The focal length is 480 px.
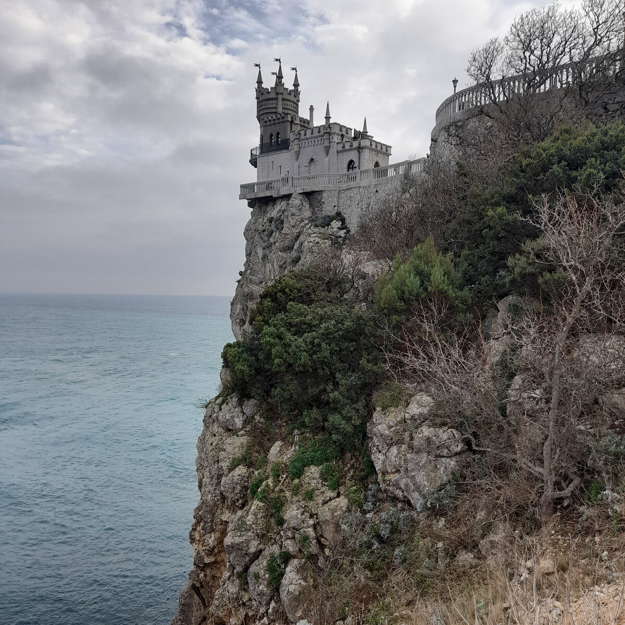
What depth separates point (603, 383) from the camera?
8664mm

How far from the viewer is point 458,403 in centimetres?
1000

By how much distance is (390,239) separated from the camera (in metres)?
18.5

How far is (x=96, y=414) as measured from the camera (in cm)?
3941

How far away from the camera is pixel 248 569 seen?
11.6 metres

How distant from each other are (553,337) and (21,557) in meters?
23.4

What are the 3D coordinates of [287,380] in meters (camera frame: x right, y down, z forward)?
(-0.69, 1.87, 13.16)

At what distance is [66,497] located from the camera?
85.7 feet

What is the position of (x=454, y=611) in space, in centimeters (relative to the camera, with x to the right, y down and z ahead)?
(205, 430, 694)

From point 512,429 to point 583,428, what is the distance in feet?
4.05

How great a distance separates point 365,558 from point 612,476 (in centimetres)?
478

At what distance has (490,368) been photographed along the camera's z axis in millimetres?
10641

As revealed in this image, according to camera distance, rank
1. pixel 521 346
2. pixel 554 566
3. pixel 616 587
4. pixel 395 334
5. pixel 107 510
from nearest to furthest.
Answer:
pixel 616 587 < pixel 554 566 < pixel 521 346 < pixel 395 334 < pixel 107 510

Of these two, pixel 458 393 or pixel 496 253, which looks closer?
pixel 458 393

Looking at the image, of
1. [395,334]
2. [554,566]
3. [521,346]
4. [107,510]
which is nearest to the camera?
[554,566]

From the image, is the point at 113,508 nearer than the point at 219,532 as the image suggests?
No

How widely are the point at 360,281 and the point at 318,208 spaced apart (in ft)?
42.8

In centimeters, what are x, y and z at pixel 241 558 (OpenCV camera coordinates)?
(-171, 591, 1159)

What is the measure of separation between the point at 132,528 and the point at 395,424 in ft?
59.6

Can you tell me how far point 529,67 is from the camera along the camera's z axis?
20.0 meters

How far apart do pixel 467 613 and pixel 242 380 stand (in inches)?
356

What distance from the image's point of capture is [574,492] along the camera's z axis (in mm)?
8445

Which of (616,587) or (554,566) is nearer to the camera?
(616,587)
